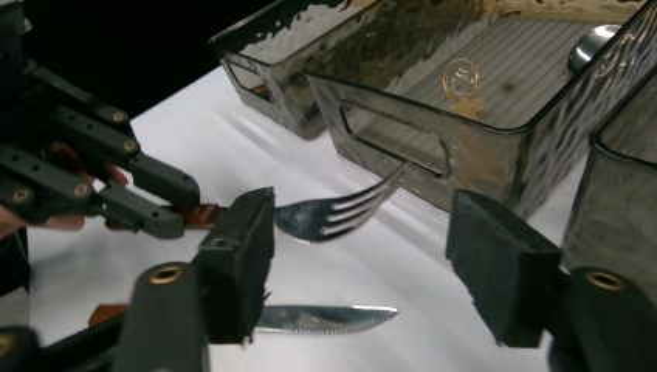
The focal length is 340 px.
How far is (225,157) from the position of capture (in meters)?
0.333

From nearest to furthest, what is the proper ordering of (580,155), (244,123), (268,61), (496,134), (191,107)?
1. (496,134)
2. (580,155)
3. (244,123)
4. (268,61)
5. (191,107)

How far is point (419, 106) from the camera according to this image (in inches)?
6.32

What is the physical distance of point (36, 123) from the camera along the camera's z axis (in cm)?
17.8

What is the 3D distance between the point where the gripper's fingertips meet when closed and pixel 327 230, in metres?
0.026

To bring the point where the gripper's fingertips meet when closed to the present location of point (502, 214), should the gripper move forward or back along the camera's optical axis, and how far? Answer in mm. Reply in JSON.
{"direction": "back", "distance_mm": 32}

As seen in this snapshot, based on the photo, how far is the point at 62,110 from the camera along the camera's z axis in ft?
0.602

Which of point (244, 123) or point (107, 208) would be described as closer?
point (107, 208)

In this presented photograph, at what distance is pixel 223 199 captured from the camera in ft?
0.946

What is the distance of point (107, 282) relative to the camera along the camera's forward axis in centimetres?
26.3

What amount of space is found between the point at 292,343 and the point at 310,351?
12mm

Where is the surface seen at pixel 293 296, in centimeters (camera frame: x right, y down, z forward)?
(-2.0, 6.5, 20.1)

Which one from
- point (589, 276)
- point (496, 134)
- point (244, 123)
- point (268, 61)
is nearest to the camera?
point (589, 276)

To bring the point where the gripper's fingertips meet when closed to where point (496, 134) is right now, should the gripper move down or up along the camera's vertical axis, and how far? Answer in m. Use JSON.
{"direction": "up", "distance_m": 0.030}

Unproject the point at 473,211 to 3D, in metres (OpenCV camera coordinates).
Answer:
(0.037, 0.006, 0.086)

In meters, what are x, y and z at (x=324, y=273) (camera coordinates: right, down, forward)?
(-0.002, 0.052, 0.205)

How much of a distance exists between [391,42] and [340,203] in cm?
20.5

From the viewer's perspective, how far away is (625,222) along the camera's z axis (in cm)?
12.0

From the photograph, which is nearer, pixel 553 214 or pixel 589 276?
pixel 589 276

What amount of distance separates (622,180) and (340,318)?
5.40 inches

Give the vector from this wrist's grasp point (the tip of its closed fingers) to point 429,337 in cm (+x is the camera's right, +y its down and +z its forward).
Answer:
(4.0, 6.4, 4.9)

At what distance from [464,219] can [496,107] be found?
202 mm

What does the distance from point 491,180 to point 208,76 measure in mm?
464

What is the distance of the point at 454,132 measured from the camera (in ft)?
0.504

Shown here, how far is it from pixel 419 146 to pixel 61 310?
303mm

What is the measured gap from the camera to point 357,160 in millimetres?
258

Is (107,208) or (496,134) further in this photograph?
(107,208)
